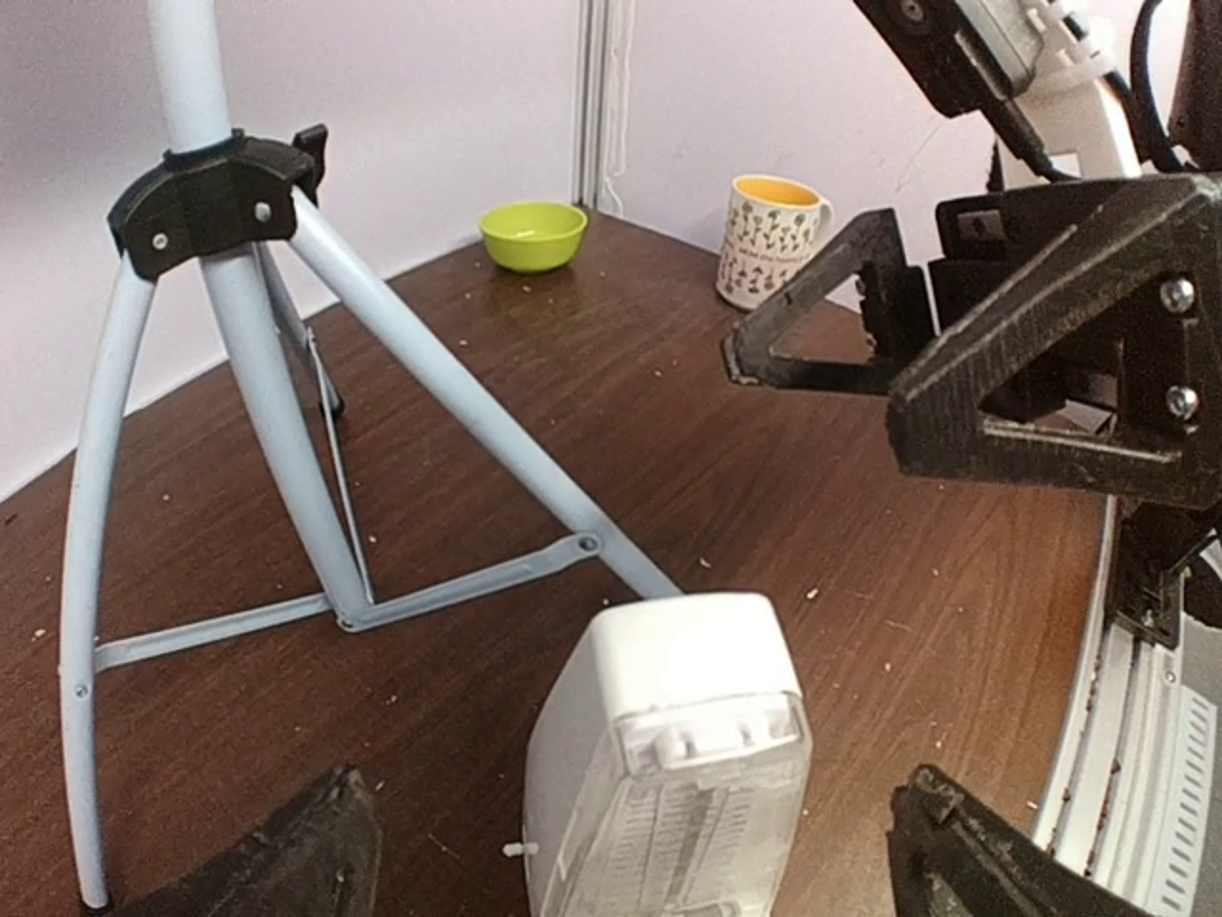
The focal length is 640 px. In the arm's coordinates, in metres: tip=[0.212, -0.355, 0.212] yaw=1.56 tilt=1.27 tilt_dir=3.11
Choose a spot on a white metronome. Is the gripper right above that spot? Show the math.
White metronome: pixel (669, 759)
Spot straight below the gripper: (620, 868)
Error right in the picture ≈ 0.007 m
Error up in the picture ≈ 0.012 m
Picture right, in the arm's axes = (cos(yaw), sin(yaw)) = (cos(1.56), sin(1.56)) = (0.011, 1.000)
Picture up, in the arm's axes = (-sin(yaw), cos(yaw)) = (-1.000, 0.011)
Move = error right × picture right + error up × picture up = 0.007 × (0.011, 1.000) + 0.012 × (-1.000, 0.011) = (-0.012, 0.007) m
New position = tip + move = (0.212, -0.355) + (-0.012, 0.007) = (0.200, -0.348) m
Distance to move = √((-0.012)² + 0.007²) = 0.014 m
Lined up (within 0.02 m)? 0.014 < 0.02, so yes
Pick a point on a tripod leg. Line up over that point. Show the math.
Tripod leg: pixel (134, 295)
Spot straight below the gripper: (620, 868)
Error right in the picture ≈ -0.141 m
Error up in the picture ≈ 0.102 m
Picture right, in the arm's axes = (cos(yaw), sin(yaw)) = (cos(1.56), sin(1.56)) = (0.011, 1.000)
Picture up, in the arm's axes = (-sin(yaw), cos(yaw)) = (-1.000, 0.011)
Move = error right × picture right + error up × picture up = -0.141 × (0.011, 1.000) + 0.102 × (-1.000, 0.011) = (-0.104, -0.140) m
New position = tip + move = (0.212, -0.355) + (-0.104, -0.140) = (0.108, -0.495) m
Distance to move = √((-0.104)² + (-0.140)²) = 0.174 m
Lined up already (within 0.02 m)? 0.174 ≥ 0.02, so no
